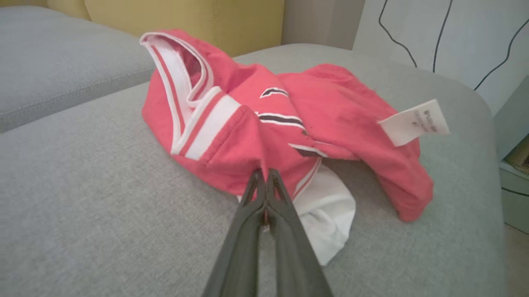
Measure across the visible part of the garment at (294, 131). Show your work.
Physical size ≈ 23.1 cm
Edge pixels: (146, 99), (417, 159)
Size in pixels = √((417 − 146)² + (159 − 99)²) = 278 px
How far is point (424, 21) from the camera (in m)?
0.616
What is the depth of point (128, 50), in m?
0.498
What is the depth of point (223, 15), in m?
0.495
